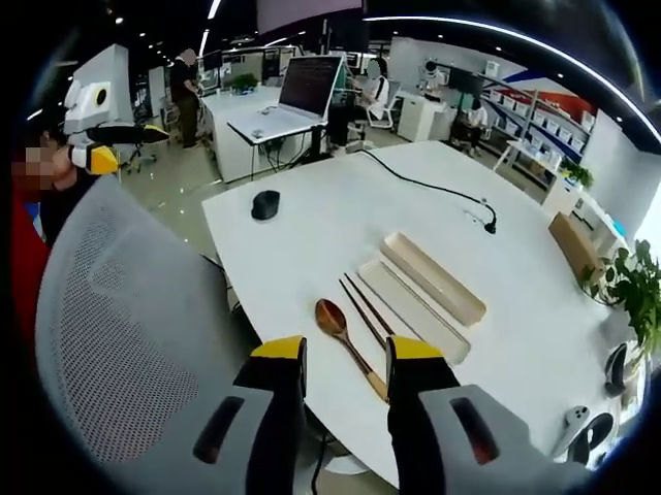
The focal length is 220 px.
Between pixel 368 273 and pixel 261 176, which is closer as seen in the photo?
pixel 368 273

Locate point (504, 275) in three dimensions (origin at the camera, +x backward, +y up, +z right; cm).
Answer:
(-40.9, -8.2, 38.5)

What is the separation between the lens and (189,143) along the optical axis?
2974 mm

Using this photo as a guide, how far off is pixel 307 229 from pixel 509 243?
1.841ft

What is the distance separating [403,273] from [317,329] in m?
0.19

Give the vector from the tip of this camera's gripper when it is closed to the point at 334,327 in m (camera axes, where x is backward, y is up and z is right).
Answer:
(-0.169, -0.069, -0.023)

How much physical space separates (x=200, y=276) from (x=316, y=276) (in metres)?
0.23

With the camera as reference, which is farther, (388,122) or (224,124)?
(388,122)

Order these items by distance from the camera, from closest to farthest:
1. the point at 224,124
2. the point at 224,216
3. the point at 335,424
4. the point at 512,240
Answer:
the point at 335,424 → the point at 224,216 → the point at 512,240 → the point at 224,124

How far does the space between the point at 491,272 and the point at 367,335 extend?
329 mm

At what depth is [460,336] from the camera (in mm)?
305

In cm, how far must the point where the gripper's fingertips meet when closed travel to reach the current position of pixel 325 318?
18.9

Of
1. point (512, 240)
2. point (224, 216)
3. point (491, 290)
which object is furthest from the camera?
point (512, 240)

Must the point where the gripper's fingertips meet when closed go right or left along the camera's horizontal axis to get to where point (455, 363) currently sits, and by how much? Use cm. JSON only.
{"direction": "right", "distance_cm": 16.9}

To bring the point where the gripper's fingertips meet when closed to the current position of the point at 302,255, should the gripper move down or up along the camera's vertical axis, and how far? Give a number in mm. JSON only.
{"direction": "up", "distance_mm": 29}

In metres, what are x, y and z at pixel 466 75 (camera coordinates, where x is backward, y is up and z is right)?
(-2.990, 3.445, 2.580)

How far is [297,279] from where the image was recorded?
1.210 feet

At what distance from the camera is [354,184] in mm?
616

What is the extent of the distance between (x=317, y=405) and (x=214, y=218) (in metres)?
0.46

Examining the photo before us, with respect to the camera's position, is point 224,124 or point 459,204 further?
point 224,124

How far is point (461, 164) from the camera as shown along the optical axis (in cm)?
88.8

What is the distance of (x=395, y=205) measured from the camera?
1.829 ft

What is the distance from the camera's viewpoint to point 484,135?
12.629 ft

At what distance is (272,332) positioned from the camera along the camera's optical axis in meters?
0.29

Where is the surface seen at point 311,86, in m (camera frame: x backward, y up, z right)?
(-0.640, 0.562, -0.111)

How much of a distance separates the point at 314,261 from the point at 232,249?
170mm

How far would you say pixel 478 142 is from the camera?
4.19 m
